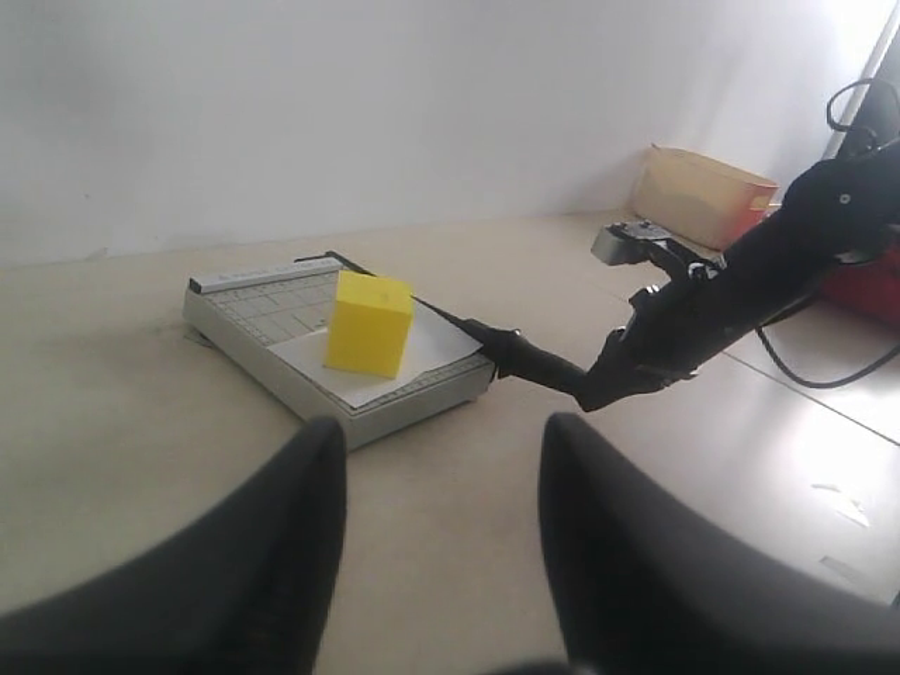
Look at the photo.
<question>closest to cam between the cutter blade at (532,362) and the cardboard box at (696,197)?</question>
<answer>The cutter blade, I think.</answer>
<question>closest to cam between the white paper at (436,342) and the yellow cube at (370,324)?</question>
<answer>The yellow cube, I think.</answer>
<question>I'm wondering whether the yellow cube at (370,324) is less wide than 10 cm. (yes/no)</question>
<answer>yes</answer>
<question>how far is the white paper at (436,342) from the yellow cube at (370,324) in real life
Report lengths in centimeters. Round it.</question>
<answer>About 11 cm, straight-line.</answer>
